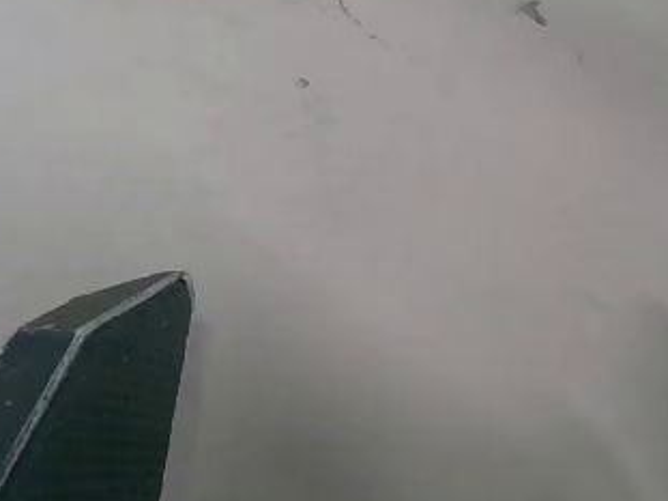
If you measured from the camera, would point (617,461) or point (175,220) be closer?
Point (617,461)
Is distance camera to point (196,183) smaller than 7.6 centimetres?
No
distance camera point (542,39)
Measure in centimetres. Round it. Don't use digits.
Seventeen centimetres
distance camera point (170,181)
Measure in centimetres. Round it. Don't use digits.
Fourteen centimetres
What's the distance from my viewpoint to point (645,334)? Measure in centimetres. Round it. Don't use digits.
Twelve centimetres
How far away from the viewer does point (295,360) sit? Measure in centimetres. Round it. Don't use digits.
Twelve centimetres
